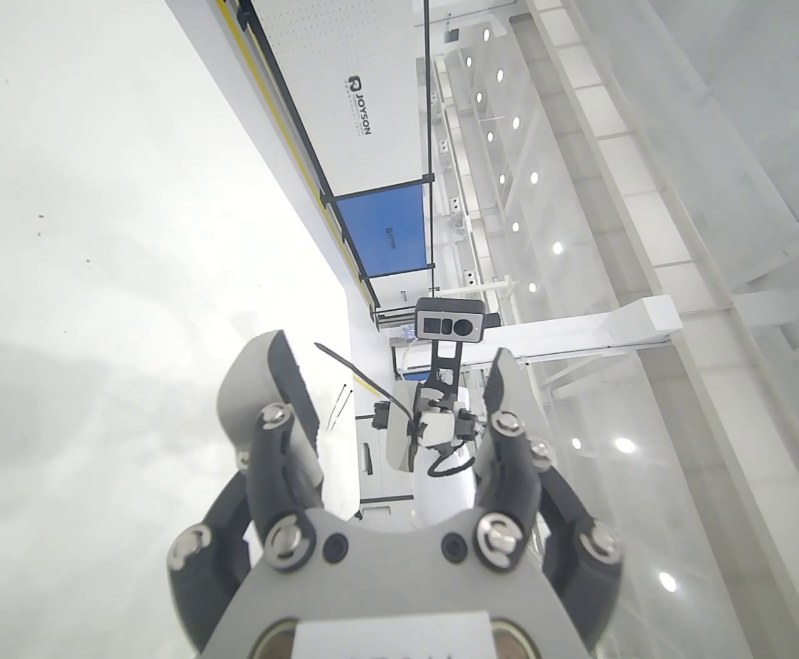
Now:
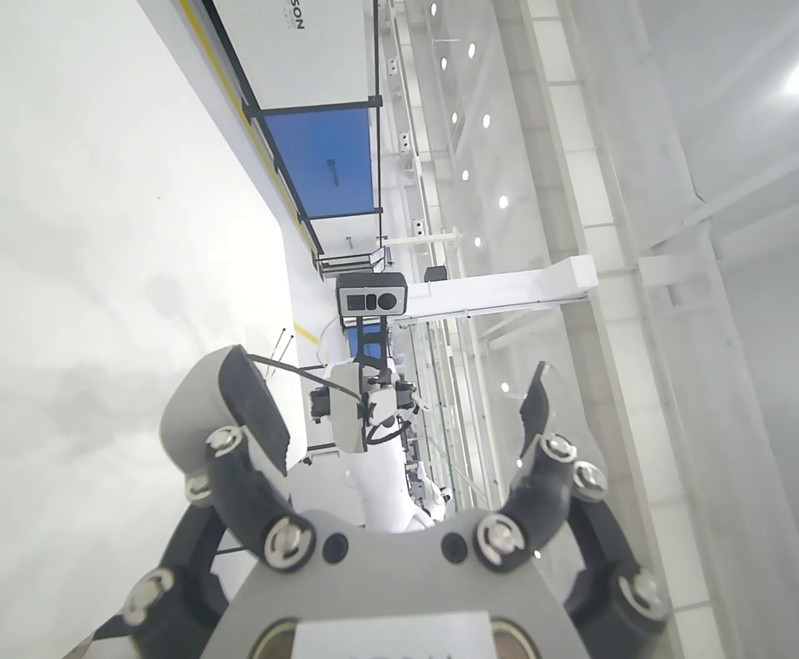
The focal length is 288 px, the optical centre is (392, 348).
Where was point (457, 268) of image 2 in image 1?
[512, 314]
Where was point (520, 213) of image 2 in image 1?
[577, 257]
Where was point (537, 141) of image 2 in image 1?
[590, 190]
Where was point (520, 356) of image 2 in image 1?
[592, 407]
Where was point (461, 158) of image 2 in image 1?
[511, 213]
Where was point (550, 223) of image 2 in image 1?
[614, 266]
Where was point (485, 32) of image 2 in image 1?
[529, 106]
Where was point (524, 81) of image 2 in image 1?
[570, 138]
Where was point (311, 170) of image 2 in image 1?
[372, 237]
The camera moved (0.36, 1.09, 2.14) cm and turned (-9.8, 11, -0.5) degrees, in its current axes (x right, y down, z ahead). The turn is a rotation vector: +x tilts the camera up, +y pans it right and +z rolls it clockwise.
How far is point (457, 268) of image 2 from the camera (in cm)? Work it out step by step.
Same point in image 1: (512, 314)
Lens distortion: small
With the camera's turn undone = (512, 314) rotated by (9.8, -11, 0.5) degrees = (455, 267)
Shift in x = 455 − 457 = -2 px, too small to triangulate
Depth ≈ 495.7 cm
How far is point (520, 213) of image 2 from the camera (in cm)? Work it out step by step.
Same point in image 1: (577, 257)
Lens distortion: small
With the camera's turn undone = (577, 257) rotated by (9.8, -11, 0.5) degrees = (517, 213)
Shift in x = 517 − 520 = -3 px, too small to triangulate
Depth ≈ 331.0 cm
